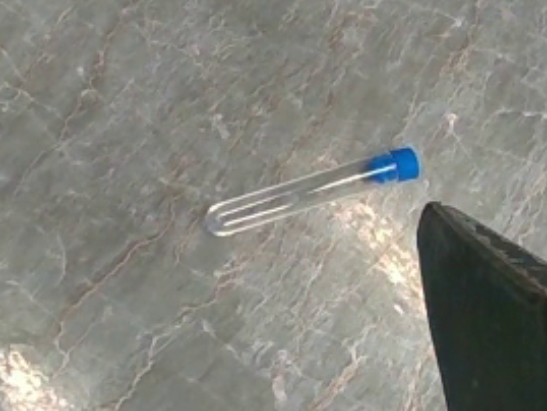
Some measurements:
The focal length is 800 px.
Tell me the distance between point <116, 216> and point <385, 239>.
A. 5.6 cm B. 10.5 cm
B.
i need the depth for point <385, 239>
A. 32.1 cm B. 100.2 cm C. 56.7 cm
A.
Looking at this photo, what's the depth of point <395, 322>?
A. 31.9 cm B. 65.9 cm
A.
Pick the farther one: point <515, 304> or point <253, 110>.
A. point <253, 110> B. point <515, 304>
A.
what is distance between point <17, 74> and point <90, 116>
A. 1.6 cm B. 3.3 cm
B.
What depth would a depth sensor at the camera report for point <90, 116>?
A. 14.4 cm B. 30.5 cm
B.
Find the depth of point <17, 74>.
A. 64.4 cm B. 30.1 cm C. 14.1 cm D. 6.6 cm
B.
distance from camera to point <116, 216>?
A. 15.3 cm B. 7.7 cm C. 30.4 cm
C.
